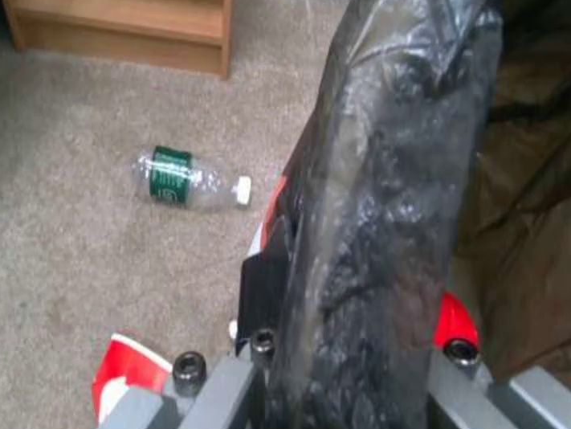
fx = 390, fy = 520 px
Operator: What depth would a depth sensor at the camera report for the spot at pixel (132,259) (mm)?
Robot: 534
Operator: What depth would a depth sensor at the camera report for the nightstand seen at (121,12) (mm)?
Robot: 694
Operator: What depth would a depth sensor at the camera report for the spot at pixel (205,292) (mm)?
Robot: 531
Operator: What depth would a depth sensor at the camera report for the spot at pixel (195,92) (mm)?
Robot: 723
